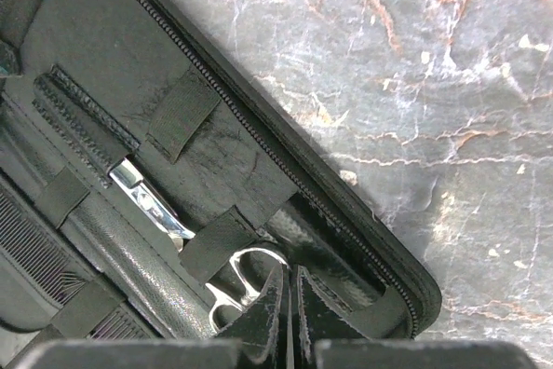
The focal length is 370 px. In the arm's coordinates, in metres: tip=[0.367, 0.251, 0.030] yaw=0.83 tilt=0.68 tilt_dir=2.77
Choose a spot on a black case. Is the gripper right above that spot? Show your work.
Black case: at (113, 80)
Spot straight below the gripper: (299, 264)
Gap right in the image ≈ -0.084 m
Gap up in the image ≈ 0.079 m
Image right, in the arm's axes = (cos(yaw), sin(yaw)) = (cos(0.83), sin(0.83)) = (0.675, 0.738)
Image up, in the arm's axes = (-sin(yaw), cos(yaw)) = (-0.738, 0.675)
Move = gap right × image right + gap up × image up = -0.084 × (0.675, 0.738) + 0.079 × (-0.738, 0.675) = (-0.115, -0.009) m
Goal = tip + move = (0.367, 0.251) + (-0.115, -0.009) = (0.252, 0.242) m
Length of the move = √((-0.115)² + (-0.009)²) = 0.115 m
Lined up (within 0.02 m)? 0.115 ≥ 0.02, so no
